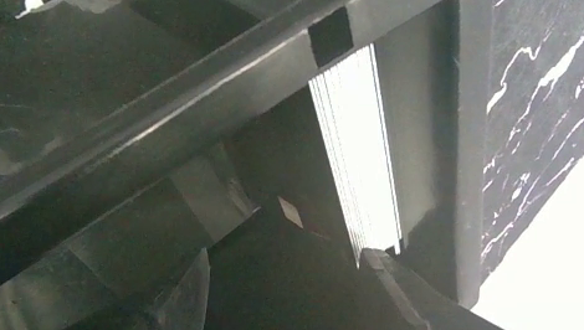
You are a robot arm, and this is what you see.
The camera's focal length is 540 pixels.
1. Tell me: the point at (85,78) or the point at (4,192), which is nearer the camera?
The point at (4,192) is nearer the lens.
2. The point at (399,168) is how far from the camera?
Approximately 12cm.
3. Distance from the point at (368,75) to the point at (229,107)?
About 4cm.
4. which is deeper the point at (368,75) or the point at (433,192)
The point at (433,192), I'd say.
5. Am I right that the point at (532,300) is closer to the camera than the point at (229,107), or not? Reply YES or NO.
NO.
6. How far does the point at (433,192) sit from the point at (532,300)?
roughly 32cm
